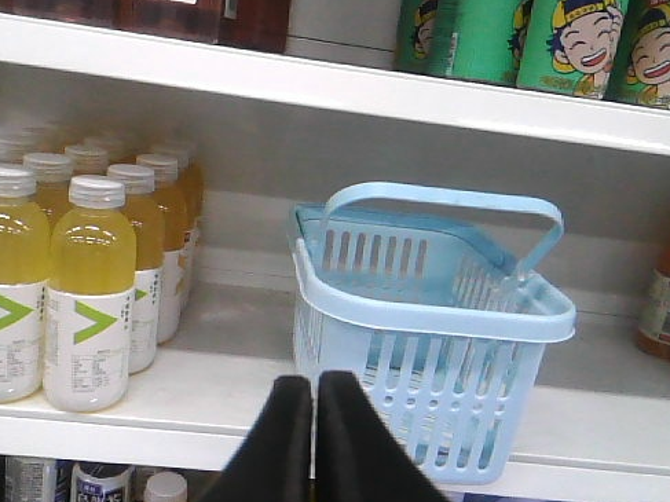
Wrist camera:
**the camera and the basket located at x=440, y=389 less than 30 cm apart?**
No

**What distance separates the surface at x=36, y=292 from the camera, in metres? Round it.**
0.51 m

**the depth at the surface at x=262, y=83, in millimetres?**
459 mm

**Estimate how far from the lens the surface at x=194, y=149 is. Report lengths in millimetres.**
802 mm

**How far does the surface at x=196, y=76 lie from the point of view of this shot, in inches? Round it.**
18 in

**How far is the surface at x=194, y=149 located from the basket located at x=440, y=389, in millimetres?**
454 mm

